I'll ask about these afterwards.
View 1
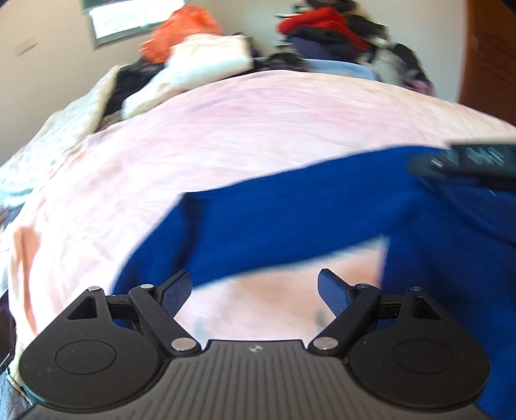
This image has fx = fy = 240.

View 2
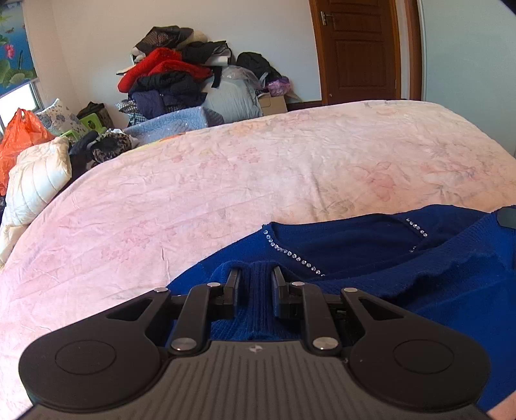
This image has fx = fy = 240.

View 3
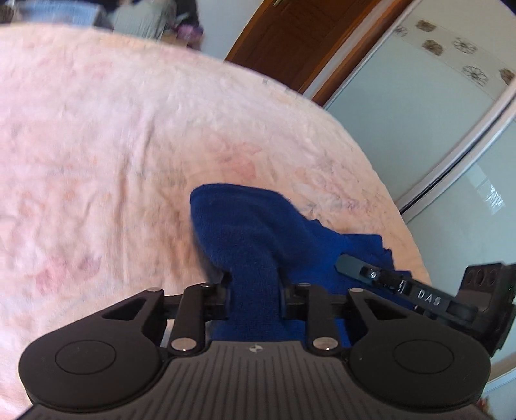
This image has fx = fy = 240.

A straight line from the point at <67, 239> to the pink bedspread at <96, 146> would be 100 millimeters long.
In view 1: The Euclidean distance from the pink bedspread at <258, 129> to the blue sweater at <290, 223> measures 218 millimeters.
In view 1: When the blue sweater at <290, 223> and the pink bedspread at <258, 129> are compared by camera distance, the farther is the pink bedspread.
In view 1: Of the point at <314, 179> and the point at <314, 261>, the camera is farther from the point at <314, 179>.
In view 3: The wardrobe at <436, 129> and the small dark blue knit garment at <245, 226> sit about 944 millimeters from each other.
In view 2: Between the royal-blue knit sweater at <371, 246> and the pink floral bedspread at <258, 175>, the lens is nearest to the royal-blue knit sweater.
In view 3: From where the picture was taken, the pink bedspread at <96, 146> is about 184 millimeters away.
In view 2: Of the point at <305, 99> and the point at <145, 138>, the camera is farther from the point at <305, 99>.
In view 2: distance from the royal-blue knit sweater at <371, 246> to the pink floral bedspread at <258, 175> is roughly 235 millimeters
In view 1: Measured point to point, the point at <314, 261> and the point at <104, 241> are 223 millimeters apart.
